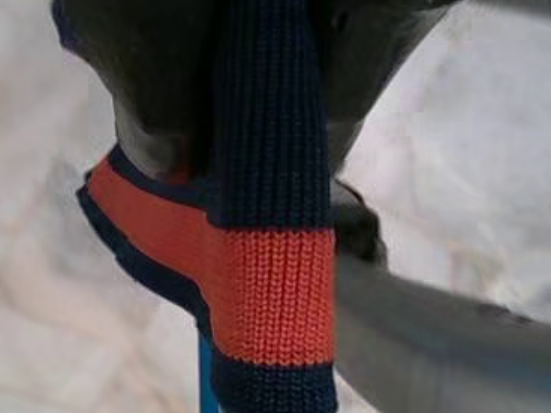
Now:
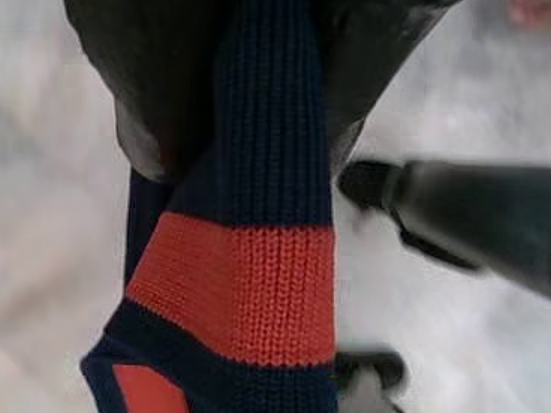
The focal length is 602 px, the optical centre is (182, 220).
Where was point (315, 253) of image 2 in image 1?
on the gripper
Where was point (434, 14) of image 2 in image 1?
on the gripper
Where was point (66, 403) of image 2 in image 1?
[7, 234]
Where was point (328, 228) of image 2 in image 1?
on the gripper
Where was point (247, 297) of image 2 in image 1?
on the gripper
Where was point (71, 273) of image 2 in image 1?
out of view
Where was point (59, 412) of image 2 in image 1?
[1, 244]
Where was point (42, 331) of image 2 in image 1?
out of view
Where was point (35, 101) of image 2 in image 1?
out of view
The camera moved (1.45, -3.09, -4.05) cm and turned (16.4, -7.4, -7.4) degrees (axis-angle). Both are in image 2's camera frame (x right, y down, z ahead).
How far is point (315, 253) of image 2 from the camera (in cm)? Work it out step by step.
Match in image 1: it moves with the camera, so can't triangulate
Depth ≈ 6.0 cm
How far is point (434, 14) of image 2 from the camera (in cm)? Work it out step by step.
Match in image 1: it moves with the camera, so can't triangulate
Depth ≈ 6.2 cm
